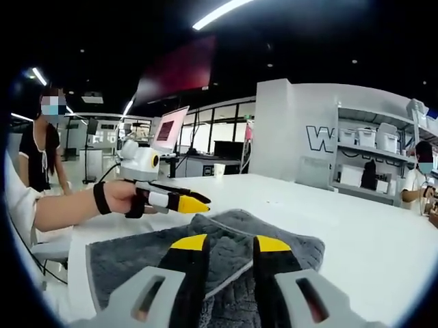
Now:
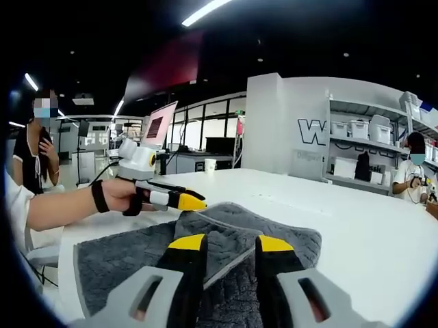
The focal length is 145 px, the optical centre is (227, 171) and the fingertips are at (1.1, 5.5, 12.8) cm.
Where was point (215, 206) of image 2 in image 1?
[226, 212]
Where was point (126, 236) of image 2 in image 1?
[139, 238]
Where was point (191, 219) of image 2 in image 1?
[203, 224]
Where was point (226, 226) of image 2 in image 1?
[236, 232]
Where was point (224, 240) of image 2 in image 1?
[234, 246]
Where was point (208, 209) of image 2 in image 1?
[218, 215]
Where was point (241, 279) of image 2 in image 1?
[250, 281]
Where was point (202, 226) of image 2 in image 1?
[213, 231]
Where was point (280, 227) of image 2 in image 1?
[286, 234]
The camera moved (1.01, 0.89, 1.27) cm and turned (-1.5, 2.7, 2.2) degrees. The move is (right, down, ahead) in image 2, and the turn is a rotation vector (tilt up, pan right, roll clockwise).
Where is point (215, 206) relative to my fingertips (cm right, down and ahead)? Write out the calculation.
In image 1: (226, 212)
Lens distortion: small
With the camera's turn undone = (226, 212) rotated by (1.5, -2.7, -2.2) degrees = (221, 208)
Shift in x = 221 − 215 = 6 px, too small to triangulate
Depth ≈ 32.2 cm
Right of the camera ≈ -2.6 cm
Down from the camera ≈ 8.0 cm
From the fingertips = (right, down, depth) − fingertips = (-2.6, 8.0, 32.2) − (1.1, 5.5, 12.8) = (-3.7, 2.5, 19.4) cm
Between the fingers? no
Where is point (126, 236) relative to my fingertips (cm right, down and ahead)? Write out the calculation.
In image 1: (139, 238)
Lens distortion: too large to triangulate
Depth ≈ 17.2 cm
Right of the camera ≈ -16.2 cm
Down from the camera ≈ 10.6 cm
From the fingertips = (right, down, depth) − fingertips = (-16.2, 10.6, 17.2) − (1.1, 5.5, 12.8) = (-17.3, 5.1, 4.4) cm
Between the fingers? no
